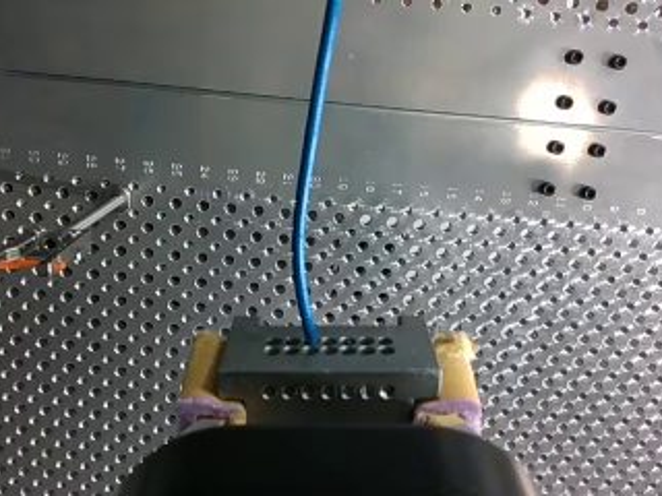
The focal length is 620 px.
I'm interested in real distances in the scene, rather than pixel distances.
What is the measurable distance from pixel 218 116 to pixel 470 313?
23.9 cm

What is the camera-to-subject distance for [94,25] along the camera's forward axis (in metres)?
0.418

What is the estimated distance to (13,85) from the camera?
42.7 cm

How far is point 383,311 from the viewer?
1.578 feet

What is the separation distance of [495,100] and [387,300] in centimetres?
16.5

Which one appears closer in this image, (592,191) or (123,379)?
(592,191)

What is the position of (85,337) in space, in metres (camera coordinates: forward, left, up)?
(0.480, 0.190, -0.070)

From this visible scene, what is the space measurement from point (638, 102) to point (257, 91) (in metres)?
0.264

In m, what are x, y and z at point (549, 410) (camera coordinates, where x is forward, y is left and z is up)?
(0.508, -0.178, -0.133)

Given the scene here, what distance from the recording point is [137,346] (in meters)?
0.483

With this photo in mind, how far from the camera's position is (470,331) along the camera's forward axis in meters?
0.488

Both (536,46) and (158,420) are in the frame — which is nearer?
(536,46)

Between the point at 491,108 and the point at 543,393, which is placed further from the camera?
the point at 543,393

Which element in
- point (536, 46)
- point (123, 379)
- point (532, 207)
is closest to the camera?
point (536, 46)

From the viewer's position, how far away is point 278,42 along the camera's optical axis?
423mm

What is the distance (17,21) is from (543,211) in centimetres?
38.6

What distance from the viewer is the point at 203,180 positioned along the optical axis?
0.449 meters

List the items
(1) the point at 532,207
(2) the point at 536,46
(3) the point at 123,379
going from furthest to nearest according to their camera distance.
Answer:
1. (3) the point at 123,379
2. (1) the point at 532,207
3. (2) the point at 536,46

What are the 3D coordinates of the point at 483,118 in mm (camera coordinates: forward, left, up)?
(442, -107, 91)

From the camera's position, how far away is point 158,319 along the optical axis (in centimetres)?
47.8

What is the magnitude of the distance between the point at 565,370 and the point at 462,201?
0.547 ft

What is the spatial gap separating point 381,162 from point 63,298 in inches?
10.28

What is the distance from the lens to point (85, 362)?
48.6cm
